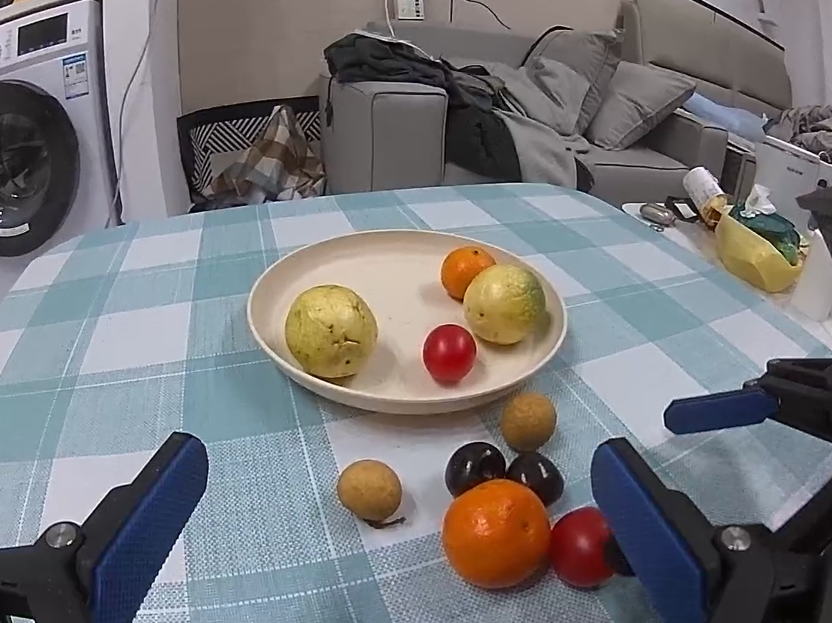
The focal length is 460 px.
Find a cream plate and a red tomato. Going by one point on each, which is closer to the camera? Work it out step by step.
Cream plate: pixel (392, 269), depth ≈ 35.4 cm
Red tomato: pixel (450, 350), depth ≈ 23.6 cm
Comparison: 23.6 < 35.4
Closer to the camera: red tomato
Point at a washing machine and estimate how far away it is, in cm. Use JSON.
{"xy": [25, 174], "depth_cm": 101.9}
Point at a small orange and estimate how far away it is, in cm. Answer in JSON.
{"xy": [495, 535], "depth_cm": 13.8}
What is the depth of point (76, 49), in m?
0.78
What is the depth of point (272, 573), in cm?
15.1
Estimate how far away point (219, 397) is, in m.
0.24
